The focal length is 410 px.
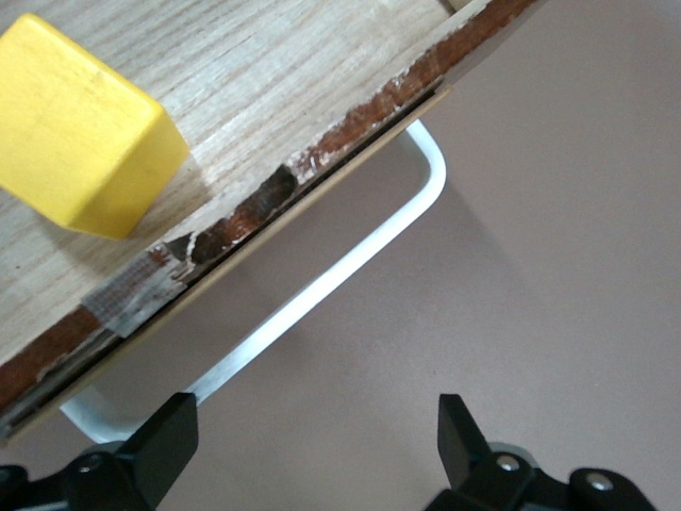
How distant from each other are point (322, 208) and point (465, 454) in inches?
8.57

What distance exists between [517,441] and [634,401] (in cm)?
10.8

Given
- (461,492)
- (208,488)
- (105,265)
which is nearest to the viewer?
(461,492)

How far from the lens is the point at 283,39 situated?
18.7 cm

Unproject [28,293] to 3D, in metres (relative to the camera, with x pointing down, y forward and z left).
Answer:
(0.013, 0.165, 0.127)

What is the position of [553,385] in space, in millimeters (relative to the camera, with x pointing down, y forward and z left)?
(100, 324, -166)

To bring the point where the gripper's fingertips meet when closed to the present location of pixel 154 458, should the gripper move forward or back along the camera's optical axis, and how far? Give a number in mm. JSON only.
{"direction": "back", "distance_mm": 47}

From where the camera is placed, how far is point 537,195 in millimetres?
335

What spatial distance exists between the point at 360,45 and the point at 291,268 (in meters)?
0.16

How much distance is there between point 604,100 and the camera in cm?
35.1

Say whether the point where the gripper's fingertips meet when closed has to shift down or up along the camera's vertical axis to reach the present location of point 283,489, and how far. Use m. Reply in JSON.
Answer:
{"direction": "down", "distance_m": 0.098}

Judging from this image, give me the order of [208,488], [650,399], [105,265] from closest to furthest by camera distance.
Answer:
1. [105,265]
2. [208,488]
3. [650,399]

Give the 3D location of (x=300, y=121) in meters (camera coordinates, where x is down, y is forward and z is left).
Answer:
(-0.062, 0.185, 0.019)

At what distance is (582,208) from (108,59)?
1.131 feet

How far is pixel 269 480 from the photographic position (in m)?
0.29

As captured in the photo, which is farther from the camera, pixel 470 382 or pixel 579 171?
pixel 579 171

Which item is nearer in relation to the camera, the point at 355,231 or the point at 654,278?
the point at 355,231

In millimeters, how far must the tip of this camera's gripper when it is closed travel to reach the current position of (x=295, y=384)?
135

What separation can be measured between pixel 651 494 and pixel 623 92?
334mm

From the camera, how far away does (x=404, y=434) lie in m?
0.30

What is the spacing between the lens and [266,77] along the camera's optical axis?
0.606 ft

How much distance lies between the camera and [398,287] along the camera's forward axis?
311 millimetres

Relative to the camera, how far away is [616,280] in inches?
13.39

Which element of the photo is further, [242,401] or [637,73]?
[637,73]

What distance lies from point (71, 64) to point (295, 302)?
103 millimetres

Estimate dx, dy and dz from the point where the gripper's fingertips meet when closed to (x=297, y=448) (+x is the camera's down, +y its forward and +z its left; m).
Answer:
(0.071, 0.126, 0.023)

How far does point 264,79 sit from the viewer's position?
0.18 m
